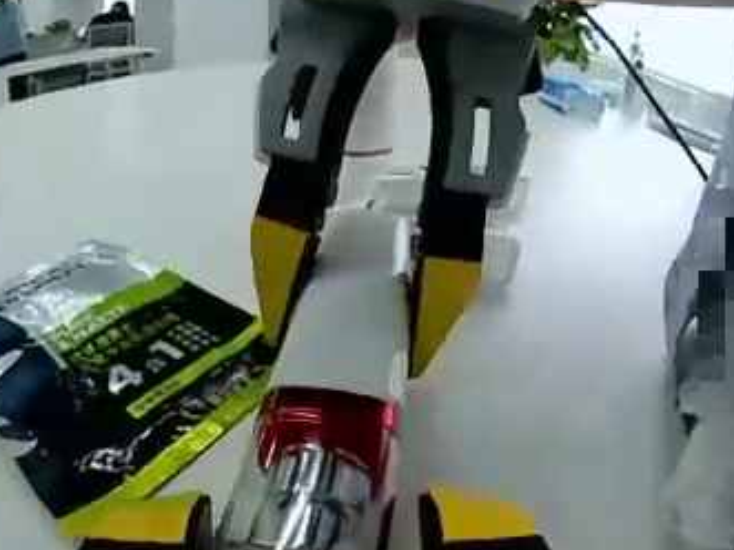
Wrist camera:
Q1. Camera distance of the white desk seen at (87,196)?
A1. Around 29.8 centimetres.

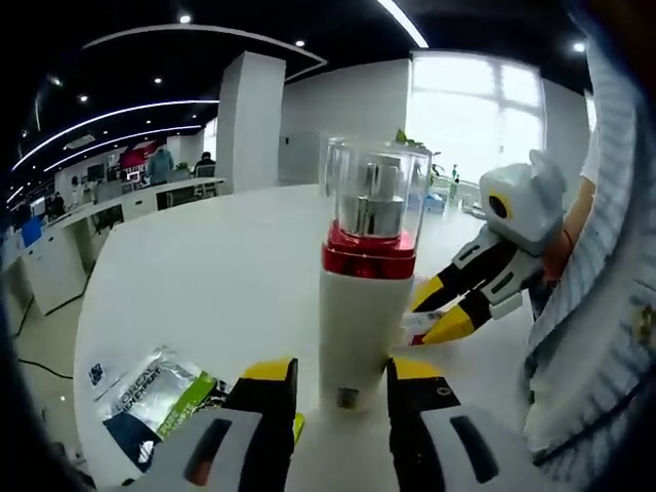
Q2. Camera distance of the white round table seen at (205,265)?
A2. Around 29.7 centimetres.

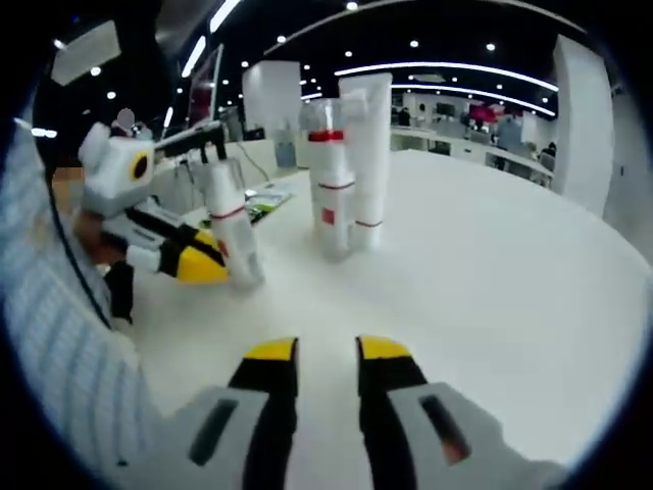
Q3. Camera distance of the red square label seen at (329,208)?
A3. Around 20.1 centimetres.

